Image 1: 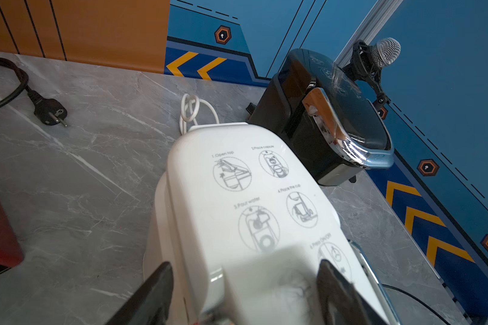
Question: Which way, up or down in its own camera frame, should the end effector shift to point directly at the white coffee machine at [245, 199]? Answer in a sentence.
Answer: Go up.

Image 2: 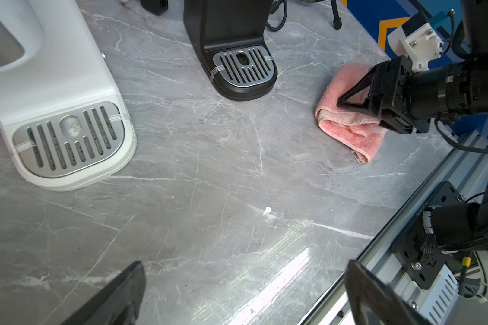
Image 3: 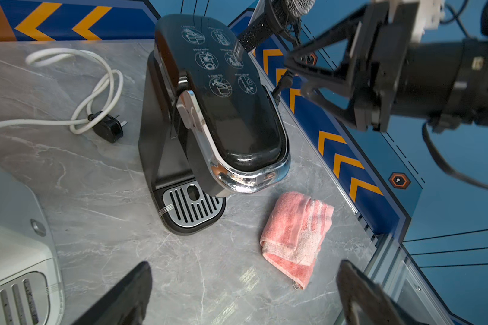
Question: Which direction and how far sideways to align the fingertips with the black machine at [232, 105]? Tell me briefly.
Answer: About 1.3 centimetres to the left.

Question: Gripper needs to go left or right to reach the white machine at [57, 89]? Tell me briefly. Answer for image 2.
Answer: Hmm, left.

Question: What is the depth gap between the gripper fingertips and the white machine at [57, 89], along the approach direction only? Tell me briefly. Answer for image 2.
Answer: Roughly 16.3 centimetres ahead of the tips.

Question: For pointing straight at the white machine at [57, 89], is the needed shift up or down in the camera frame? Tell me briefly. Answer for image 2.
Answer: Up, in the image.

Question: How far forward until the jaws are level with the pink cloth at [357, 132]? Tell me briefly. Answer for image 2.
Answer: Looks like 25.7 centimetres.

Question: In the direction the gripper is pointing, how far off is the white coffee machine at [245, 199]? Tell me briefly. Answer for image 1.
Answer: 2.6 centimetres from the fingertips.

